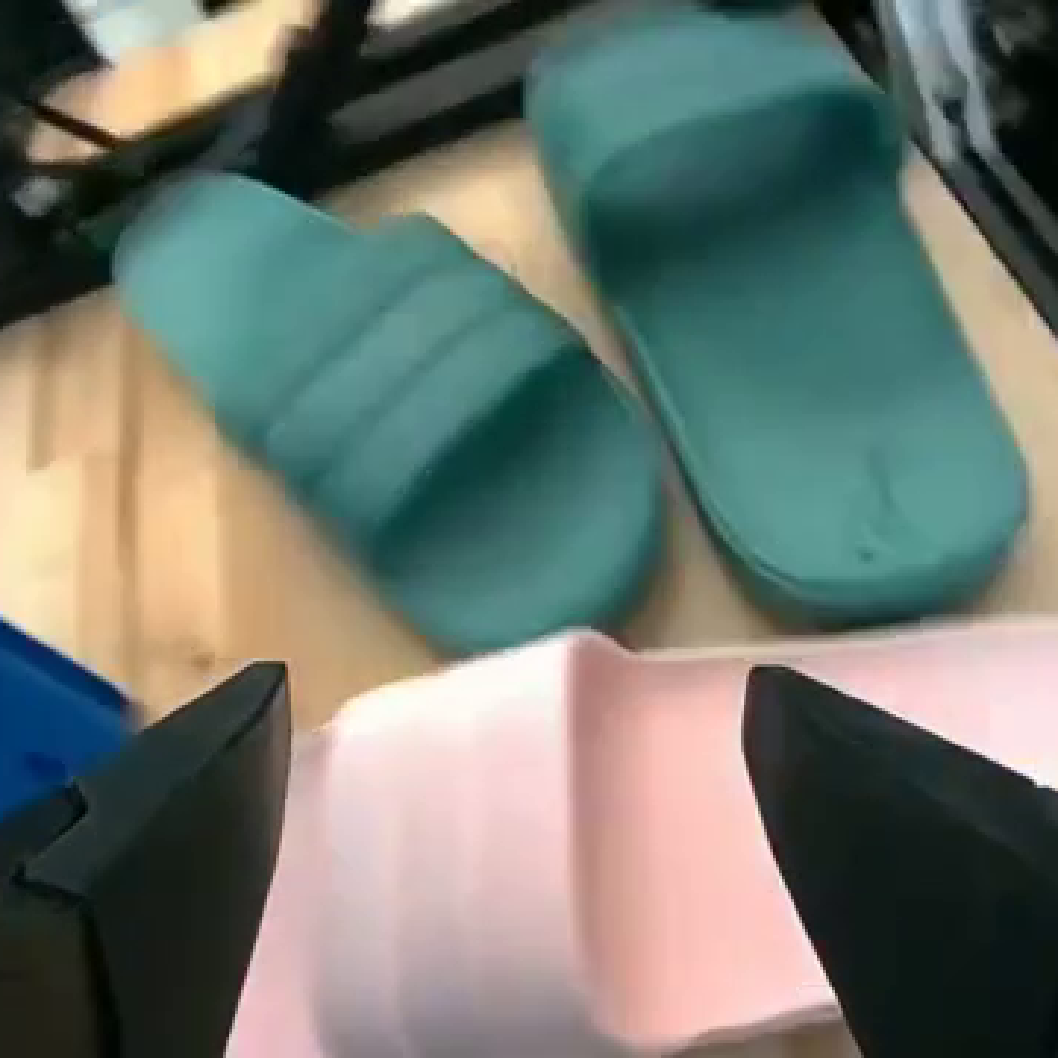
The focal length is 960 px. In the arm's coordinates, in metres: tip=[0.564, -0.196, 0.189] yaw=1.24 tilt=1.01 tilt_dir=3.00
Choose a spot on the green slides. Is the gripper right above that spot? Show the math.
Green slides: pixel (386, 412)
Spot straight below the gripper: (649, 947)
Offset right in the image ≈ -0.058 m
Offset up in the image ≈ 0.153 m
Image right, in the arm's axes = (cos(yaw), sin(yaw)) = (cos(1.24), sin(1.24)) = (0.325, 0.946)
Image up, in the arm's axes = (-sin(yaw), cos(yaw)) = (-0.946, 0.325)
Move = offset right × image right + offset up × image up = -0.058 × (0.325, 0.946) + 0.153 × (-0.946, 0.325) = (-0.164, -0.005) m
New position = tip + move = (0.564, -0.196) + (-0.164, -0.005) = (0.400, -0.201) m
Length of the move = √((-0.164)² + (-0.005)²) = 0.164 m
Lined up (within 0.02 m)? 0.164 ≥ 0.02, so no
